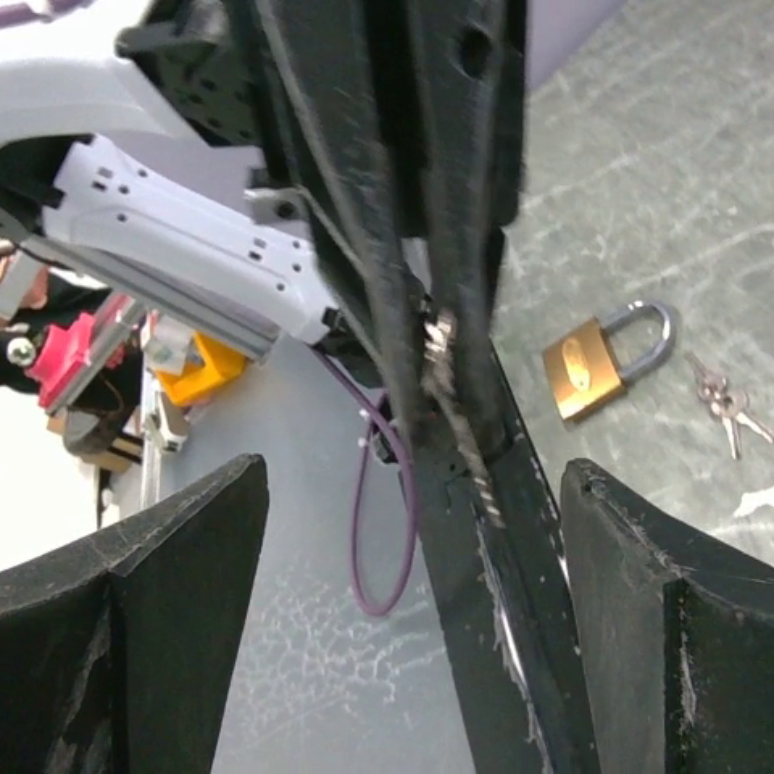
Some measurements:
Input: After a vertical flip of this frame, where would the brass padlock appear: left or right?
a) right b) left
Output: a)
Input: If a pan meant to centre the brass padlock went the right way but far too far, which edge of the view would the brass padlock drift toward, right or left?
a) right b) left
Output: b)
